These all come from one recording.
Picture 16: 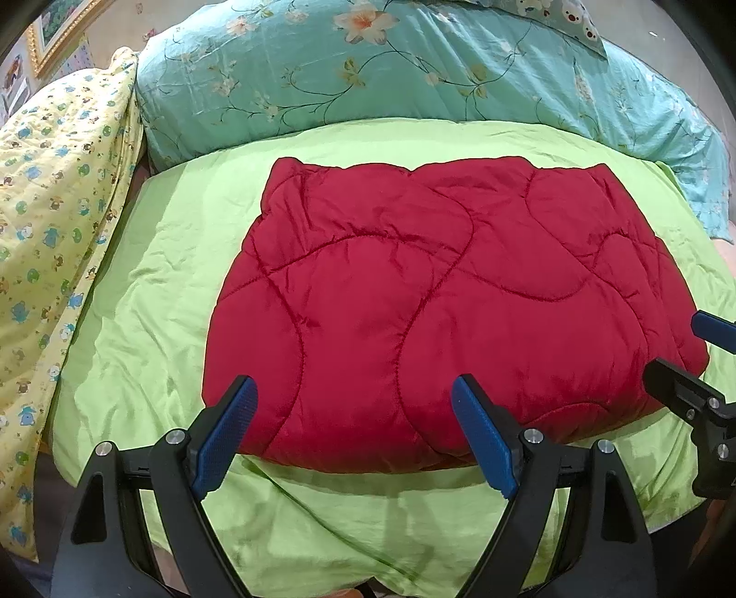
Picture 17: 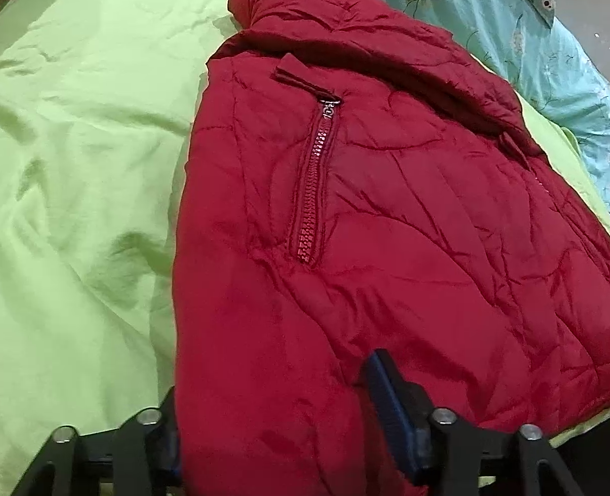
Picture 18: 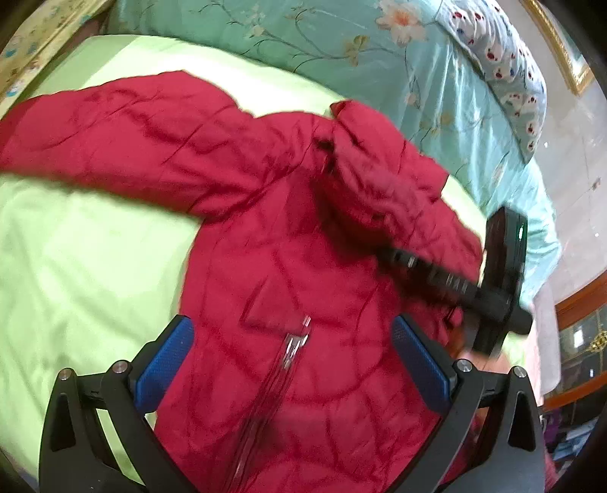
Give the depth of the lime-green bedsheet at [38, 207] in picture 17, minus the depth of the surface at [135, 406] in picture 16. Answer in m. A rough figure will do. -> -0.11 m
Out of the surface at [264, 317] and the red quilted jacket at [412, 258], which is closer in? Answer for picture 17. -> The surface at [264, 317]
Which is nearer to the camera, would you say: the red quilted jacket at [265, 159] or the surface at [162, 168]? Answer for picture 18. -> The surface at [162, 168]
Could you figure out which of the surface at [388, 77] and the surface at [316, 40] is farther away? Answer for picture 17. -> The surface at [388, 77]
